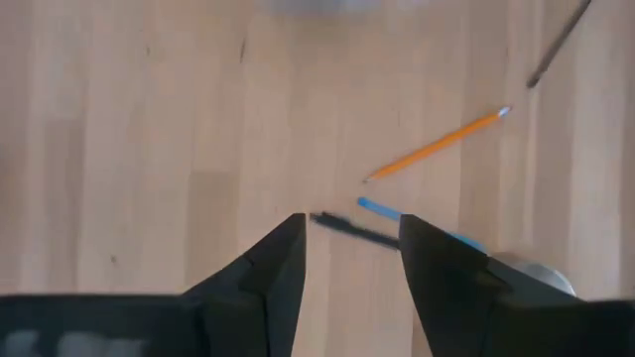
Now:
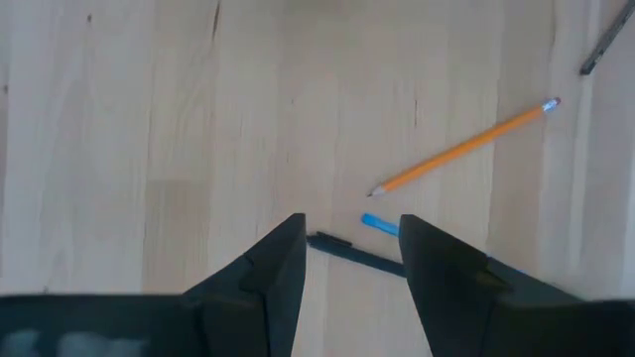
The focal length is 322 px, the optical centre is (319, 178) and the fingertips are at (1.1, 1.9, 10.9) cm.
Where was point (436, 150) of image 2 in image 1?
[415, 146]
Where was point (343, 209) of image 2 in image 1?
[342, 194]
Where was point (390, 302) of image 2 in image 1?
[383, 274]
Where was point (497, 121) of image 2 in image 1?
[462, 123]
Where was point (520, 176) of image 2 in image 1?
[483, 168]
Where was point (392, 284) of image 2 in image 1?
[383, 255]
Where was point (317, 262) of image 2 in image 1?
[322, 238]
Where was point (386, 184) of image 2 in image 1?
[376, 174]
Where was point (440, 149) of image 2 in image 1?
[418, 146]
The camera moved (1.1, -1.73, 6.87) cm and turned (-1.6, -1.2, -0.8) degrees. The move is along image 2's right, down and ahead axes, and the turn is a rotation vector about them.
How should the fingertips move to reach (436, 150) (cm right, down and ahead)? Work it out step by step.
In image 1: (415, 146)
Lens distortion: small
Corrected for the turn = (415, 146) rotated by (1.6, 1.2, 0.8) degrees = (423, 138)
Shift in x = 423 − 436 = -13 px
Pixels from centre = 423 − 319 = 104 px
Depth = (focal length × move right − pixels from centre × move ahead) / shift = (322 × 1.1 − 104 × 6.87) / (-13) = (354.2 − 714.48) / (-13) = -360.28 / (-13) = 27.7 cm
Right of the camera = (x − centre x) × depth / focal length = (436 − 319) × 27.7 / 322 = 10.1 cm
Down from the camera = (y − centre y) × depth / focal length = (150 − 178) × 27.7 / 322 = -2.4 cm
Offset = (right, down, depth) − fingertips = (10.1, -2.4, 27.7) − (1.1, 1.9, 10.9) = (9.0, -4.3, 16.8) cm
Between the fingers? no
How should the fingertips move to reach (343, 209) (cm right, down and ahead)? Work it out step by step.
In image 1: (342, 194)
Lens distortion: small
Corrected for the turn = (342, 194) rotated by (1.6, 1.2, 0.8) degrees = (349, 185)
Shift in y = 185 − 209 = -24 px
Pixels from centre = 185 − 178 = 7 px
Depth = (focal length × move down − pixels from centre × move ahead) / shift = (322 × (-1.73) − 7 × 6.87) / (-24) = (-557.06 − 48.09) / (-24) = -605.15 / (-24) = 25.2 cm
Right of the camera = (x − centre x) × depth / focal length = (343 − 319) × 25.2 / 322 = 1.9 cm
Down from the camera = (y − centre y) × depth / focal length = (209 − 178) × 25.2 / 322 = 2.4 cm
Offset = (right, down, depth) − fingertips = (1.9, 2.4, 25.2) − (1.1, 1.9, 10.9) = (0.8, 0.5, 14.3) cm
Between the fingers? no
